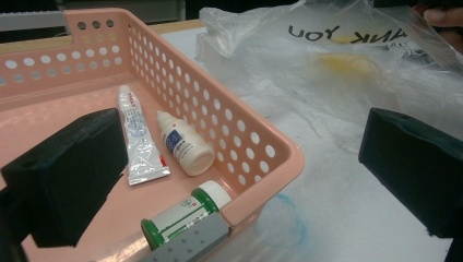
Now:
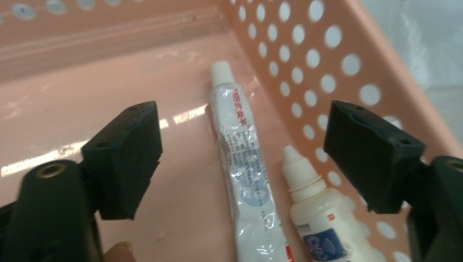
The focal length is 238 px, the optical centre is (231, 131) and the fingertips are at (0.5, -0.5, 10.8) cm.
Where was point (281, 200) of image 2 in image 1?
[156, 133]
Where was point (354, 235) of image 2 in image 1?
[187, 130]
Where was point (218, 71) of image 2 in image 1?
[121, 88]
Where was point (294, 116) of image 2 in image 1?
[164, 100]
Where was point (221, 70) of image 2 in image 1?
[122, 87]
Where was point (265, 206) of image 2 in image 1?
[145, 136]
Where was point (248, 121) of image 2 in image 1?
[136, 104]
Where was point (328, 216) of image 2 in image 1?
[172, 125]
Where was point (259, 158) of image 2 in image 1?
[141, 117]
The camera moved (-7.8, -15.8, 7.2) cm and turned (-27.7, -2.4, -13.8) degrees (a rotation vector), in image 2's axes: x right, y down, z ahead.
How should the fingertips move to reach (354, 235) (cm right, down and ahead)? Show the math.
In image 1: (187, 130)
Lens distortion: small
With the camera's turn undone = (187, 130) rotated by (27.7, 2.4, 13.8) degrees = (209, -5)
Disparity in y = -5 − 235 = -240 px
Pixels from centre = -5 − 131 = -136 px
Depth = (focal length × move down − pixels from centre × move ahead) / disparity = (238 × (-15.8) − (-136) × 7.2) / (-240) = (-3760.4 − (-979.2)) / (-240) = -2781.2 / (-240) = 11.6 cm
Right of the camera = (x − centre x) × depth / focal length = (354 − 231) × 11.6 / 238 = 6.0 cm
Down from the camera = (y − centre y) × depth / focal length = (235 − 131) × 11.6 / 238 = 5.1 cm
From the fingertips = (right, down, depth) − fingertips = (6.0, 5.1, 11.6) − (0.5, -0.5, 10.8) = (5.5, 5.6, 0.8) cm
Between the fingers? no
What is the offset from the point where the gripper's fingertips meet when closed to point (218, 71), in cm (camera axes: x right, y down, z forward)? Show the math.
In image 1: (121, 88)
Lens distortion: small
With the camera's turn undone = (121, 88) rotated by (27.7, 2.4, 13.8) degrees = (137, -85)
Disparity in y = -85 − 71 = -156 px
Pixels from centre = -85 − 131 = -216 px
Depth = (focal length × move down − pixels from centre × move ahead) / disparity = (238 × (-15.8) − (-216) × 7.2) / (-156) = (-3760.4 − (-1555.2)) / (-156) = -2205.2 / (-156) = 14.1 cm
Right of the camera = (x − centre x) × depth / focal length = (218 − 231) × 14.1 / 238 = -0.8 cm
Down from the camera = (y − centre y) × depth / focal length = (71 − 131) × 14.1 / 238 = -3.6 cm
From the fingertips = (right, down, depth) − fingertips = (-0.8, -3.6, 14.1) − (0.5, -0.5, 10.8) = (-1.3, -3.1, 3.3) cm
Between the fingers? no
